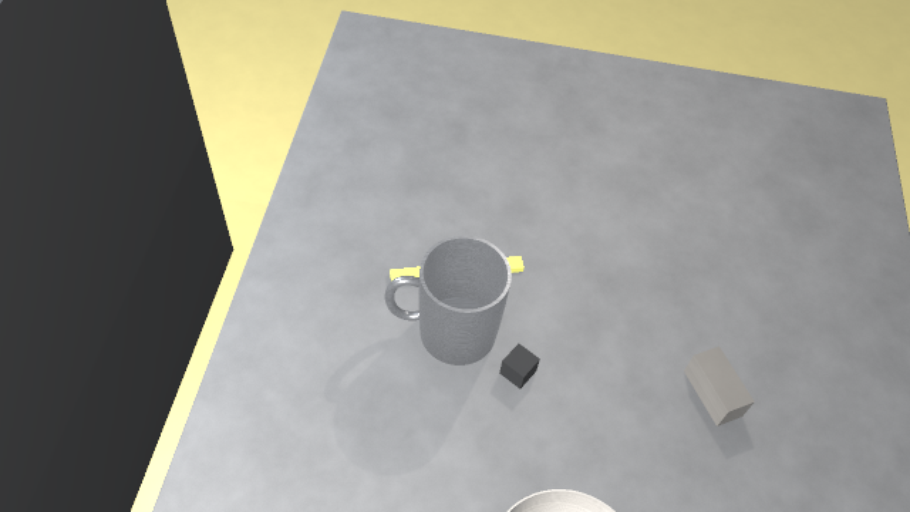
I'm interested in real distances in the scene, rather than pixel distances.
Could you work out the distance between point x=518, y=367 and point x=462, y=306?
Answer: 10.2 cm
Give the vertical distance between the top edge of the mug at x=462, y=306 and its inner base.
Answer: 10.8 cm
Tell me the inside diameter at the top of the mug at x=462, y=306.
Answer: 8.4 cm
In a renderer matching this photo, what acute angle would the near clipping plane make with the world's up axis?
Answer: 55 degrees
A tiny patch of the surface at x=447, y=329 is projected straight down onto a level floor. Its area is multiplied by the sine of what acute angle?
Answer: 1 degree
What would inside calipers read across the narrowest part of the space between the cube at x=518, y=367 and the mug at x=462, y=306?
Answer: 2.2 cm
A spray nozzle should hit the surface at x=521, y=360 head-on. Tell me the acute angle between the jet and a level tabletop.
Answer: 90 degrees
